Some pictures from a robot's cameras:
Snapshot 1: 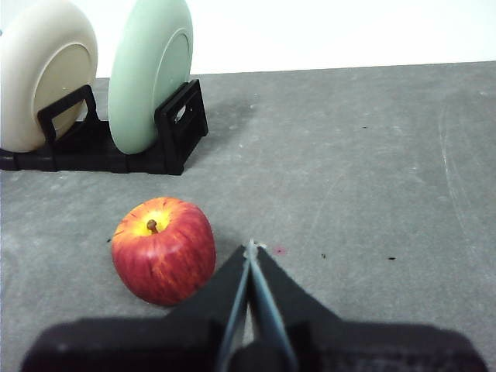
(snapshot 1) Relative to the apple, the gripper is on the right.
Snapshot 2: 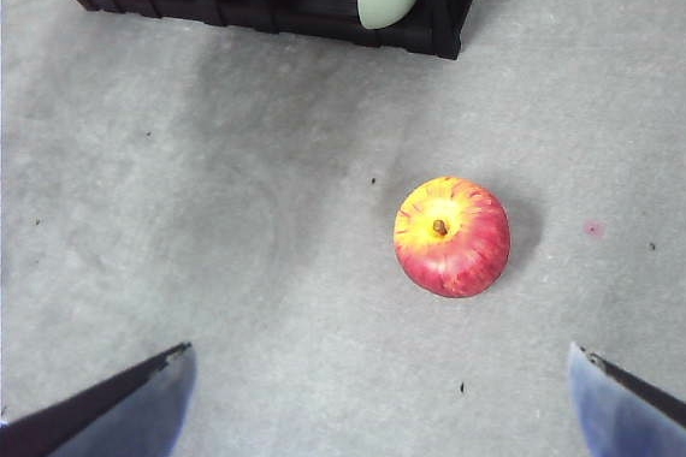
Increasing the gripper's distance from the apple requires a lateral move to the left.
